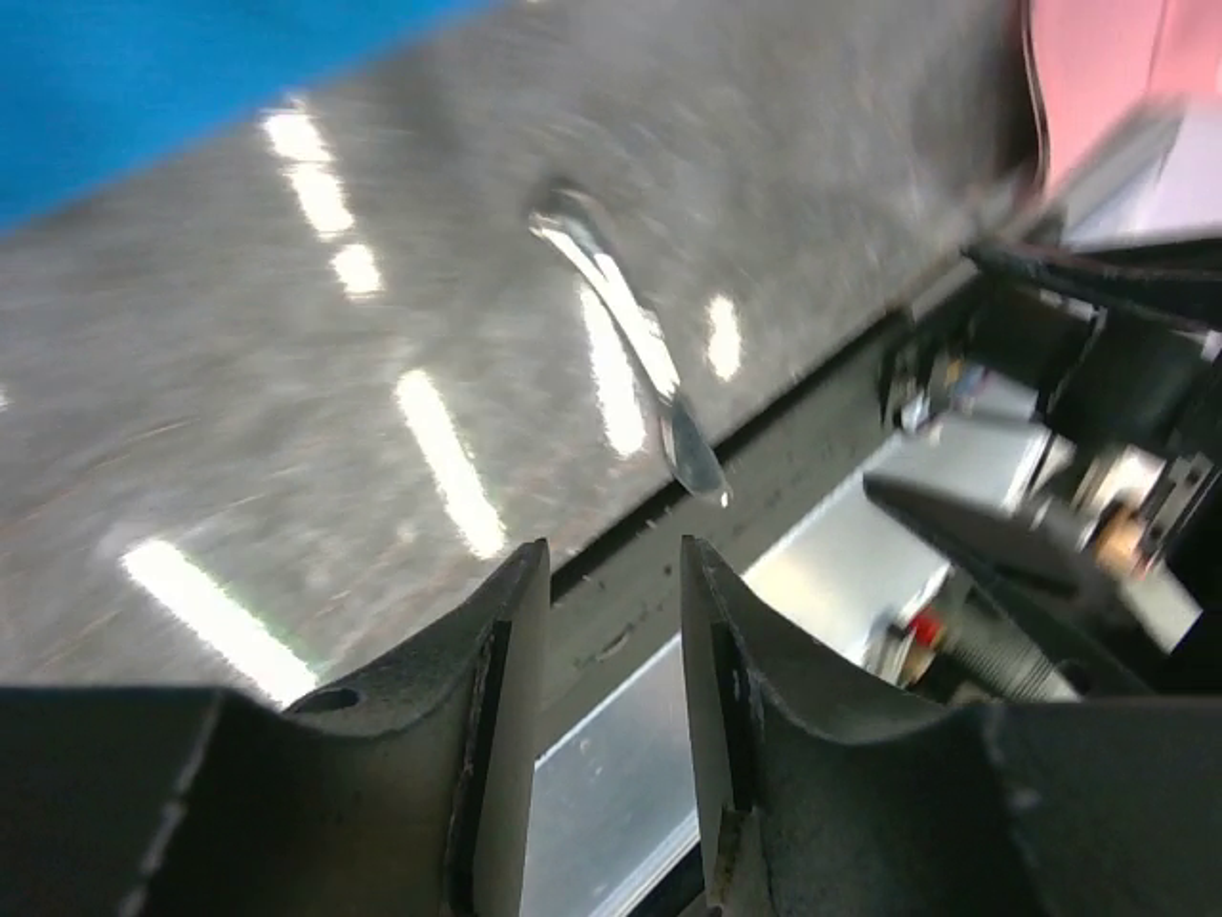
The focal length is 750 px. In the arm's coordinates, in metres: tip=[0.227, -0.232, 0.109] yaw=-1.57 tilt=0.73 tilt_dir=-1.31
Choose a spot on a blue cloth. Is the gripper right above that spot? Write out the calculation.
Blue cloth: at (107, 81)
Spot straight below the gripper: (374, 346)
Offset right in the image ≈ -0.041 m
Offset up in the image ≈ 0.079 m
Image right, in the arm's axes = (cos(yaw), sin(yaw)) = (cos(-1.57), sin(-1.57)) = (0.001, -1.000)
Image up, in the arm's axes = (-sin(yaw), cos(yaw)) = (1.000, 0.001)
Move = offset right × image right + offset up × image up = -0.041 × (0.001, -1.000) + 0.079 × (1.000, 0.001) = (0.079, 0.041) m
Goal = tip + move = (0.227, -0.232) + (0.079, 0.041) = (0.306, -0.191) m
Distance to move = √(0.079² + 0.041²) = 0.089 m
Lined up (within 0.02 m)? 0.089 ≥ 0.02, so no
